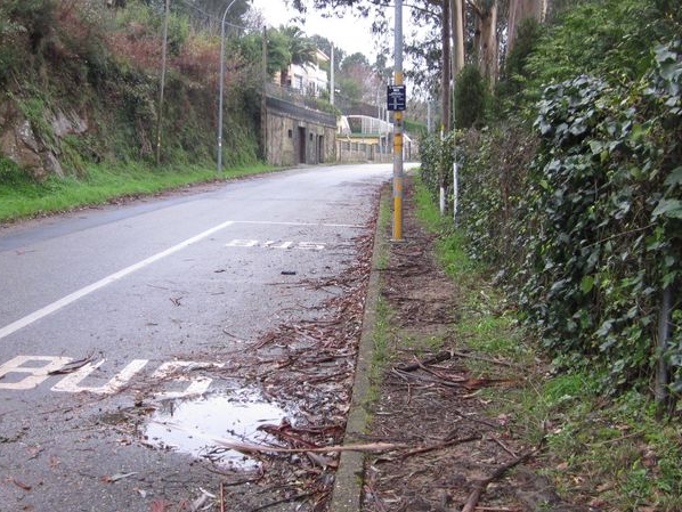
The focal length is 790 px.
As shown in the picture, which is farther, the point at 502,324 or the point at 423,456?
the point at 502,324

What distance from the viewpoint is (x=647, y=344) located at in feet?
14.1

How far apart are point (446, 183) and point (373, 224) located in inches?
75.7

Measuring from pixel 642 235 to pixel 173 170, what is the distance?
30390 mm

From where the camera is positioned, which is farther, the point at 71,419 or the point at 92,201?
the point at 92,201

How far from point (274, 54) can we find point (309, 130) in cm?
695

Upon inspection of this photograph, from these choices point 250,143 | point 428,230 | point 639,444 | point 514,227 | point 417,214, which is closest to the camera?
point 639,444

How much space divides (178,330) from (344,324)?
1.57m

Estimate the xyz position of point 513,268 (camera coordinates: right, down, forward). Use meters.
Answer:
(1.67, 0.12, 7.69)

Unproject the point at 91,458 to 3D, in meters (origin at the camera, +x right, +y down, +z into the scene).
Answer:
(-1.36, 1.11, 4.32)

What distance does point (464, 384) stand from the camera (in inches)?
214

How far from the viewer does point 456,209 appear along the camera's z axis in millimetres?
13608

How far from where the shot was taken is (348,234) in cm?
1549

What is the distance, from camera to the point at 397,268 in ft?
33.9

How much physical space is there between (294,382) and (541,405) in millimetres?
1844

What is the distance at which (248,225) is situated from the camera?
16298 mm

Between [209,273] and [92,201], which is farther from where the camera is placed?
[92,201]

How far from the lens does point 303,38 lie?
247 feet

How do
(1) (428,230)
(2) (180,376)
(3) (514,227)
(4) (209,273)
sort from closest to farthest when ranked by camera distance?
(2) (180,376) < (3) (514,227) < (4) (209,273) < (1) (428,230)

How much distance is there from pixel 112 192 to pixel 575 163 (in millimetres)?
19484

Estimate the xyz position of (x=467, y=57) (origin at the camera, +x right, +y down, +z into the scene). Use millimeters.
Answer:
(5088, -8022, 32094)

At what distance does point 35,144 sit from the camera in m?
22.0

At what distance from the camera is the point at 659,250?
13.1 feet
